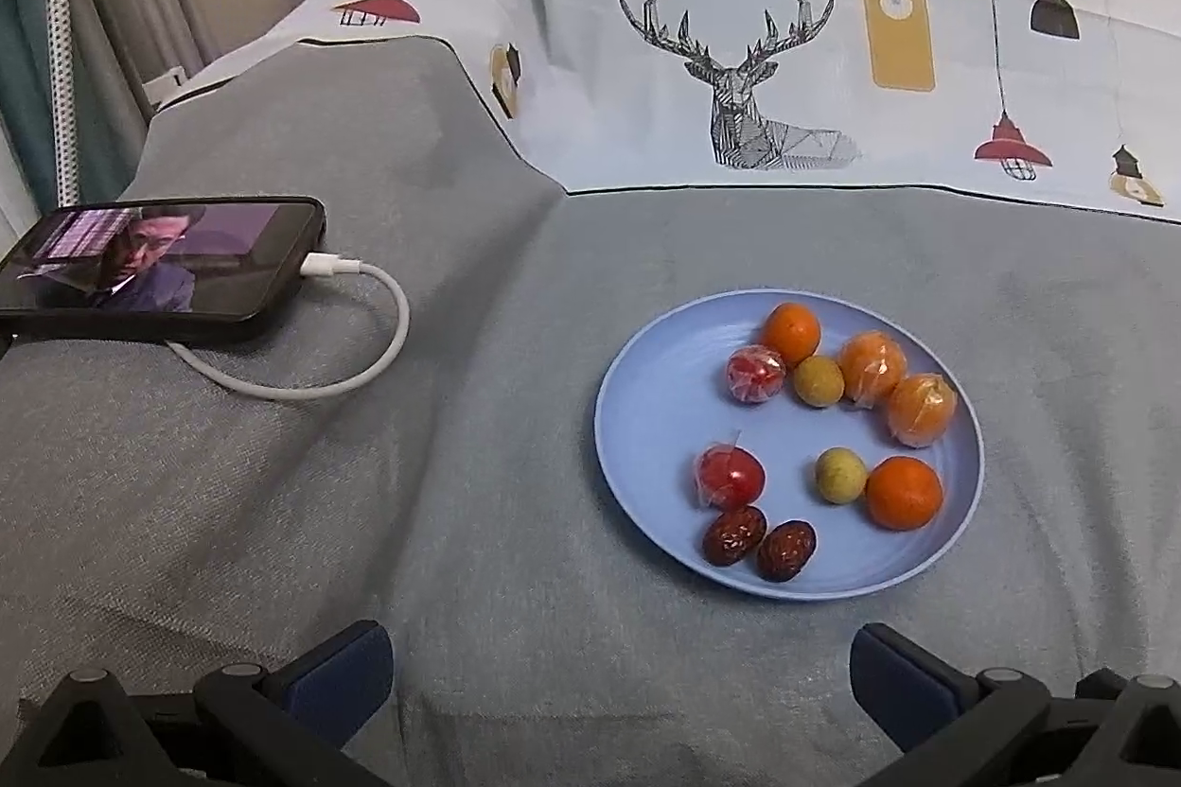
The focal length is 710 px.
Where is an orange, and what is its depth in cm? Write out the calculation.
Pixel: (906, 495)
Endpoints: (904, 456), (904, 530)
Span in pixels = 530 − 456 = 74 px
Actual span ≈ 3.5 cm
Distance from the camera = focal length × actual span / span in pixels = 710 × 3.5 / 74 = 33.6 cm
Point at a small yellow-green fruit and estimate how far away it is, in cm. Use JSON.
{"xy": [837, 473], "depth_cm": 32.3}
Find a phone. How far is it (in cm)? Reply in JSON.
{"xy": [159, 269], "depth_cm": 21.7}
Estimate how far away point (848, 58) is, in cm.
52.3
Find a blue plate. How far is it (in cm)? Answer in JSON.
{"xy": [663, 401], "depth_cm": 37.1}
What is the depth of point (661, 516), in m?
0.329
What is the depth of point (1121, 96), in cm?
49.2
